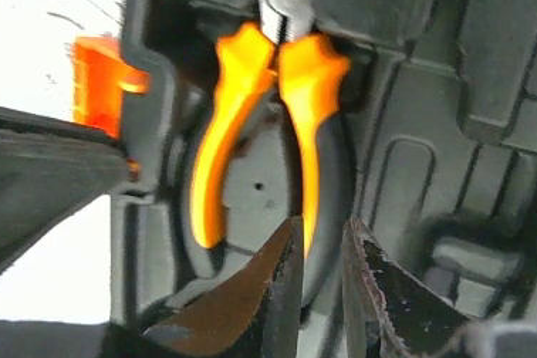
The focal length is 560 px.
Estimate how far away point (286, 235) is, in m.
0.13
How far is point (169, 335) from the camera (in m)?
0.07
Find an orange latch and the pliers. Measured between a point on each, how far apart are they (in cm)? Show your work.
Orange latch: at (102, 77), depth ≈ 20.3 cm
Pliers: at (280, 53), depth ≈ 17.1 cm
Gap in the image plane ≈ 6.8 cm
Depth gap = 20.3 - 17.1 = 3.2 cm
Straight-line distance = sqrt(gap in the image plane^2 + depth gap^2) = sqrt(6.8^2 + 3.2^2) = 7.5 cm
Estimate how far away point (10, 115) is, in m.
0.16
